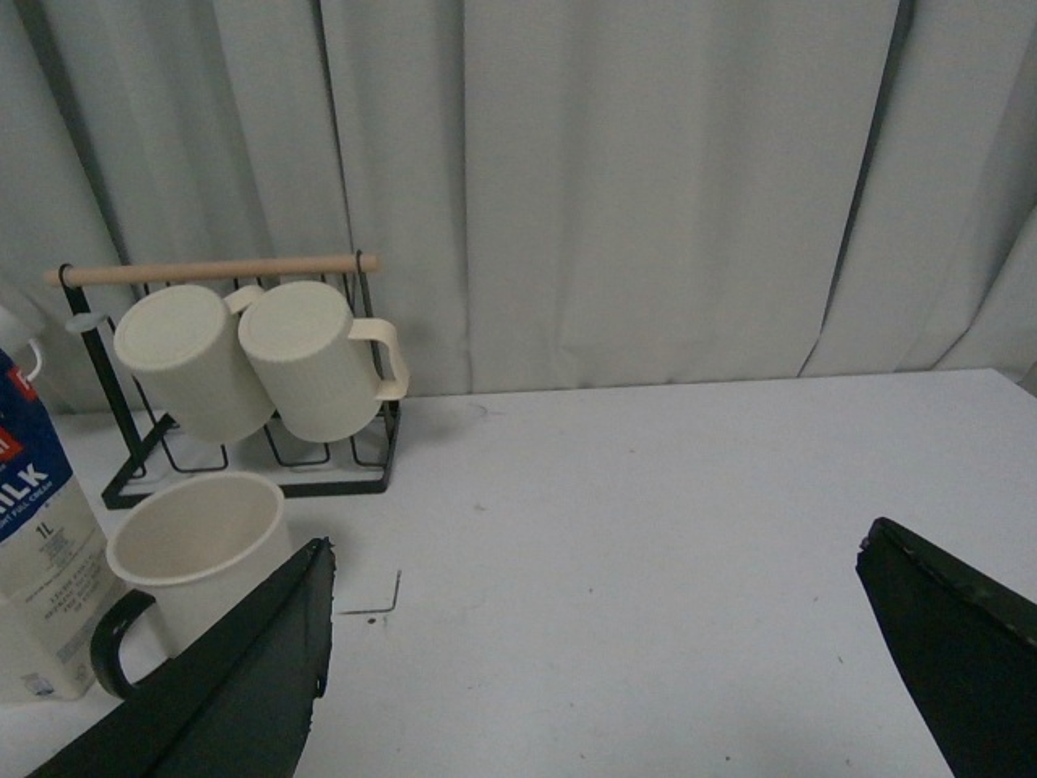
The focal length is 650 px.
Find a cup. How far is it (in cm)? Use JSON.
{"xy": [174, 339], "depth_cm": 42.3}
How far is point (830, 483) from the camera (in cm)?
51.6
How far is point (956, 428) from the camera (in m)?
0.57
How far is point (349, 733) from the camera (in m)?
0.35
